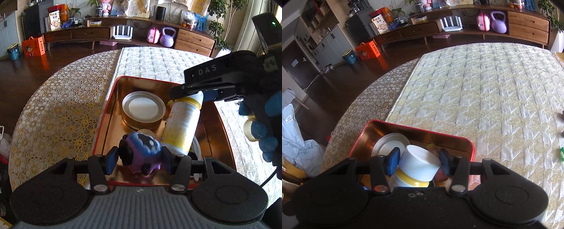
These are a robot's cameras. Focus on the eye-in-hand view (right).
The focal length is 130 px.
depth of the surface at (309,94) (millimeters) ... 2917
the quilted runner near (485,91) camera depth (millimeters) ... 252
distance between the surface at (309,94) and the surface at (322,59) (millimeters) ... 1165
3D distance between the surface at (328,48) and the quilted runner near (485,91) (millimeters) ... 3805
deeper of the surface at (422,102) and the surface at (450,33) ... surface at (450,33)
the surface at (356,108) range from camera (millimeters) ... 387
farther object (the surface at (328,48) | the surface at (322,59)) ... surface at (322,59)
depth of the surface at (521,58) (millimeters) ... 272
